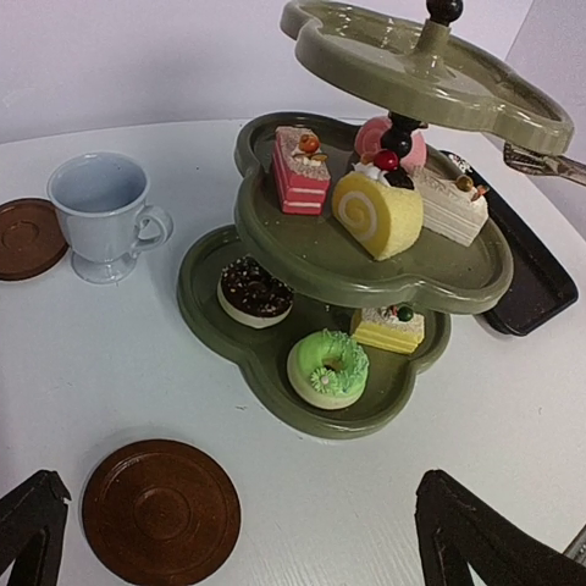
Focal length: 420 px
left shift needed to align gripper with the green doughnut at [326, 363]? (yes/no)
No
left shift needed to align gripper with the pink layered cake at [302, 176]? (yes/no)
No
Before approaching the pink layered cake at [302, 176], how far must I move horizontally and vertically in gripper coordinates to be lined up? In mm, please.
The sideways and vertical offset from the gripper's axis to the pink layered cake at [302, 176] is 38 mm right and 41 mm up.
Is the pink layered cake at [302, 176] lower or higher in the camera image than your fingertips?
In the camera image, the pink layered cake at [302, 176] appears higher than the fingertips.
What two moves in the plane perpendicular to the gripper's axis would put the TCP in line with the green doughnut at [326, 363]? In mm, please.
The alignment correction needed for the green doughnut at [326, 363] in the gripper's frame is 70 mm right and 114 mm down.
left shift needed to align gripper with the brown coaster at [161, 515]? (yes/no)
Yes
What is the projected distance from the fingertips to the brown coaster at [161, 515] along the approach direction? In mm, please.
Along where the gripper points, the separation between its tips and the brown coaster at [161, 515] is 99 mm.
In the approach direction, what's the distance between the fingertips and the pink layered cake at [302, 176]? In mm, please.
To be level with the pink layered cake at [302, 176], the gripper must still advance 201 mm.
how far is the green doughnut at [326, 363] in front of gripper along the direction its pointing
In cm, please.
The approach-axis offset between the TCP and the green doughnut at [326, 363] is 21.6 cm.
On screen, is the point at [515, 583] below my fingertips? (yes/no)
Yes.
